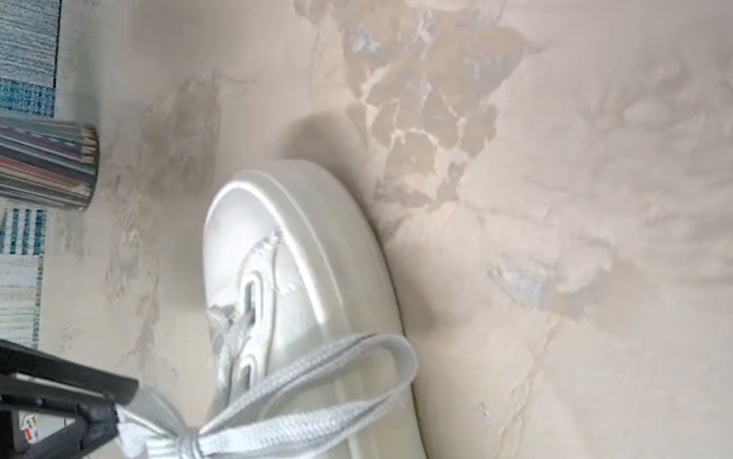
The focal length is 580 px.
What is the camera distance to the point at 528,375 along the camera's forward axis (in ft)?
0.666

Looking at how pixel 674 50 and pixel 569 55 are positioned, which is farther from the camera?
pixel 569 55

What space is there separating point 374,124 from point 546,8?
0.091m

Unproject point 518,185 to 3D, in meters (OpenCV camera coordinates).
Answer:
(0.054, -0.015, 0.207)

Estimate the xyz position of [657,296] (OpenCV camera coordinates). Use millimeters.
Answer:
(85, 18, 172)

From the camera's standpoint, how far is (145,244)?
455mm

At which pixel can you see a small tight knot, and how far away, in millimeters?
(194,450), 223 millimeters

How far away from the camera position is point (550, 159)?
198 millimetres

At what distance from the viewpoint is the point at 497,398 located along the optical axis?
211 mm

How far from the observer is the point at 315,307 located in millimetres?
226

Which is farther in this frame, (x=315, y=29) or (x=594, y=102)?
(x=315, y=29)

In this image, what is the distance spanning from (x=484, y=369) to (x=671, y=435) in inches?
2.51

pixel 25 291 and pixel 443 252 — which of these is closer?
pixel 443 252

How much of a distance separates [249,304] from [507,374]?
107mm

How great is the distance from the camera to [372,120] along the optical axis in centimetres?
26.5

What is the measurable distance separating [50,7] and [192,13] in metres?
0.473

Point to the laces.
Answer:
(296, 430)

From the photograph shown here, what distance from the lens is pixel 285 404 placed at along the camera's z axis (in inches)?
8.39

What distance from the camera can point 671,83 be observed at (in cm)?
17.0
